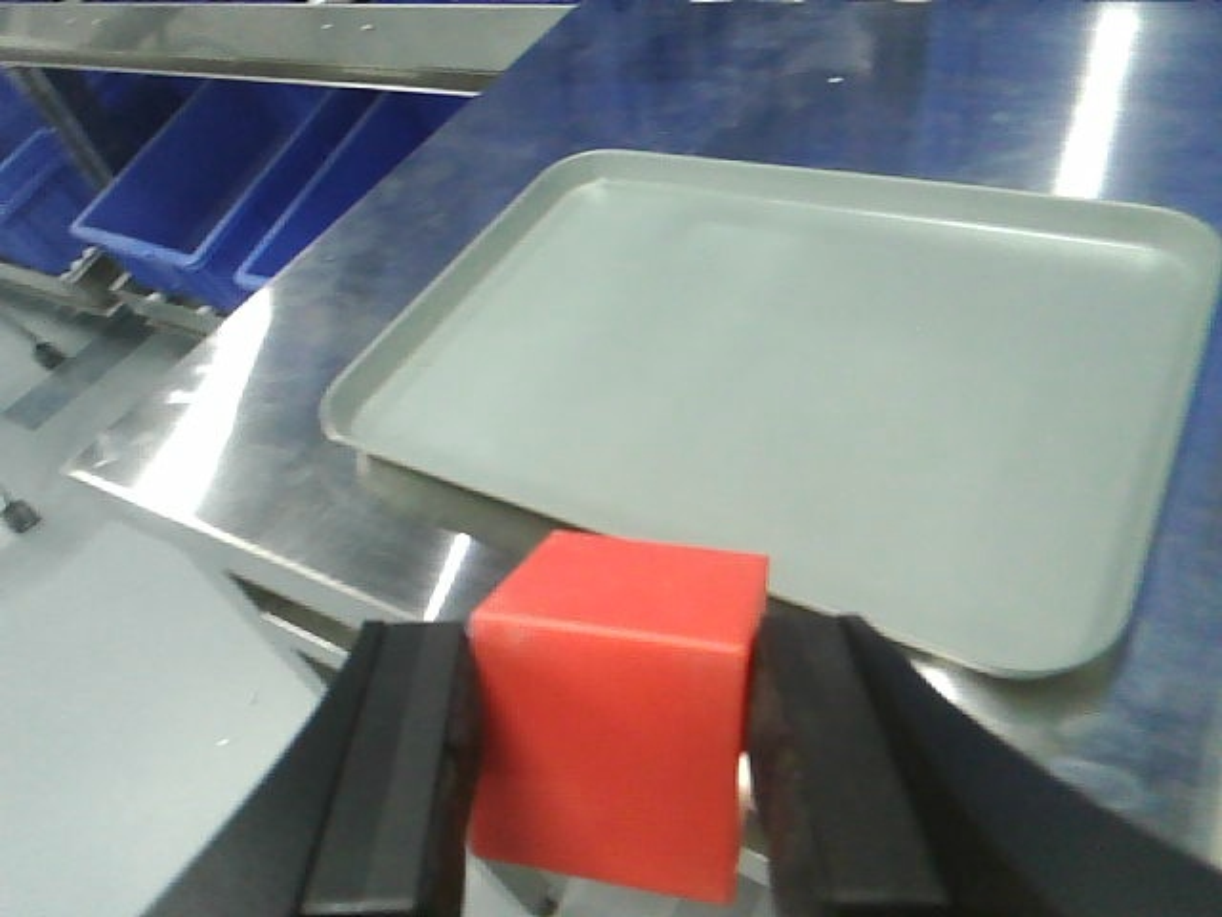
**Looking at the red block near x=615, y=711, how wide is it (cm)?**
3.0 centimeters

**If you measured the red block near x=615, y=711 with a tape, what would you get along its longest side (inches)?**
1.8 inches

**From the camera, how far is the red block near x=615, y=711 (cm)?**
10.7 centimeters

